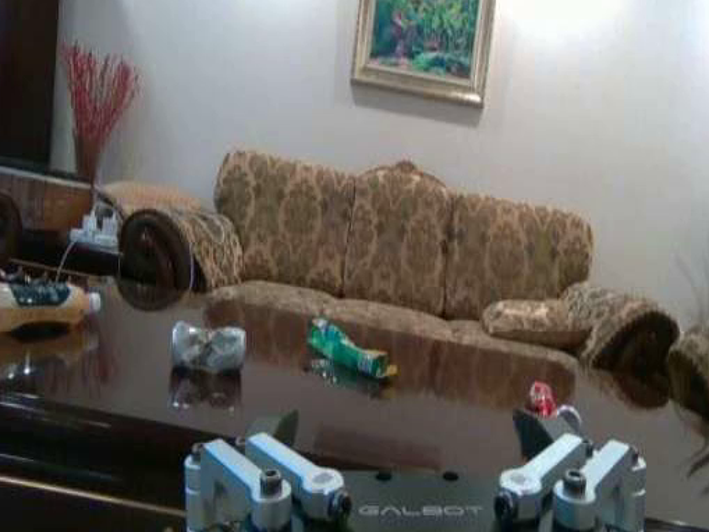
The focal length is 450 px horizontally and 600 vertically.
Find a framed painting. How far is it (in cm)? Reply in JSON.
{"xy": [425, 18], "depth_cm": 268.4}
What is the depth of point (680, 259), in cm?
270.0
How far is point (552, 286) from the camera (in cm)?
236.3
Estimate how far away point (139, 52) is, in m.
2.731
